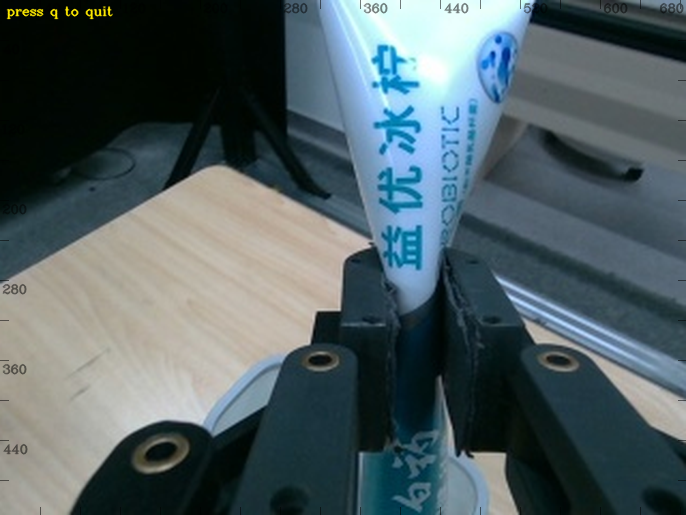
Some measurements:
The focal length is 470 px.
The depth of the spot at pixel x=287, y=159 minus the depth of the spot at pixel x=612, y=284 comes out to 24.6 cm.
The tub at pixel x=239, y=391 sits 27.4 cm from the camera.
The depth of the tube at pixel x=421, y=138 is 8.0 cm.
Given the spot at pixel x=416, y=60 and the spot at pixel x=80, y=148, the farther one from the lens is the spot at pixel x=80, y=148.
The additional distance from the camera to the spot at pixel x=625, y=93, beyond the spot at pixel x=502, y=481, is 76.4 cm.
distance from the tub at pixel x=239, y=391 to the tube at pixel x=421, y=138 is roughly 22.9 cm
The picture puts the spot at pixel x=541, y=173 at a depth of 165.4 cm.
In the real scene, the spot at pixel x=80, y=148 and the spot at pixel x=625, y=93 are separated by 153.6 cm, point to point.
